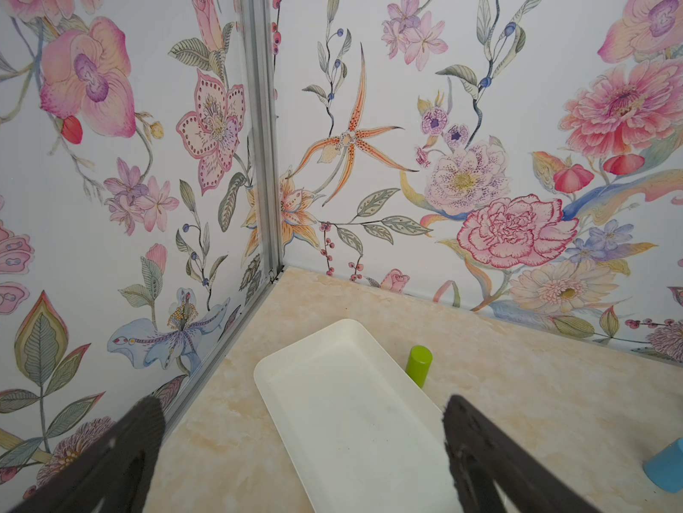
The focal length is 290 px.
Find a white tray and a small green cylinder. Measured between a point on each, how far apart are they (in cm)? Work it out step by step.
White tray: at (358, 423), depth ≈ 38.5 cm
Small green cylinder: at (421, 357), depth ≈ 39.9 cm
Gap across the image ≈ 11.9 cm
Depth gap = 39.9 - 38.5 = 1.4 cm
Straight-line distance = √(gap across the image² + depth gap²) = √(11.9² + 1.4²) = 12.0 cm
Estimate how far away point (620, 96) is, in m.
0.358
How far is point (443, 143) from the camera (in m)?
0.456
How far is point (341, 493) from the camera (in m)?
0.324
